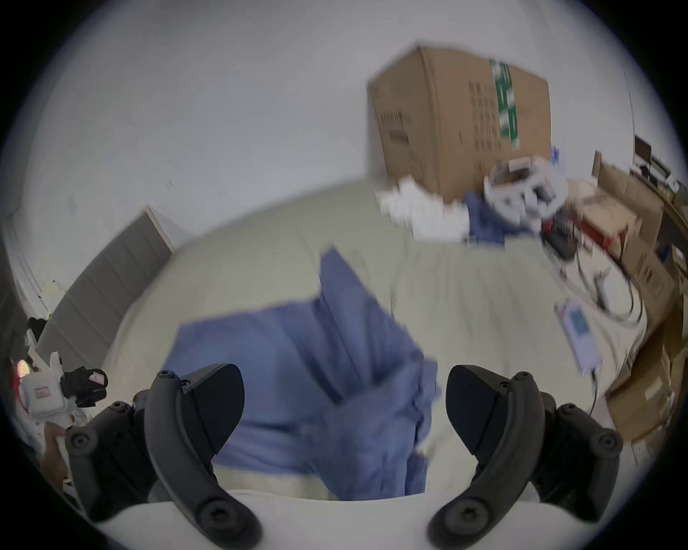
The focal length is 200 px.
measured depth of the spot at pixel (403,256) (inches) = 18.3
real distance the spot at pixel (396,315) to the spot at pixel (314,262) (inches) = 10.6
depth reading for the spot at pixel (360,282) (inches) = 15.7
